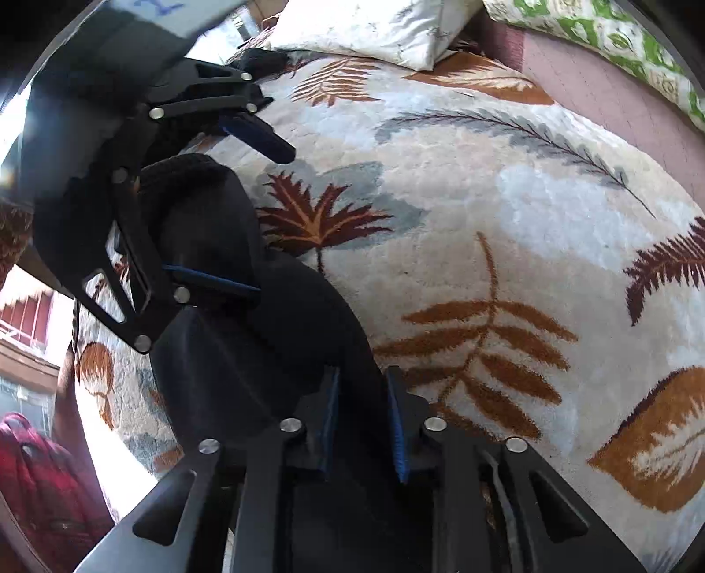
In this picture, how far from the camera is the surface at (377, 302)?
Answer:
14.4 cm
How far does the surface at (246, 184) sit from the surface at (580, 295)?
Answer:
26.7 cm
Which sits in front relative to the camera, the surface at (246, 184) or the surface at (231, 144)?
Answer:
The surface at (246, 184)
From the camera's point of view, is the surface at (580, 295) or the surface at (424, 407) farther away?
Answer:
The surface at (580, 295)
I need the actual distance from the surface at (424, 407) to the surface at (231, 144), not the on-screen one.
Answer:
32.2 cm
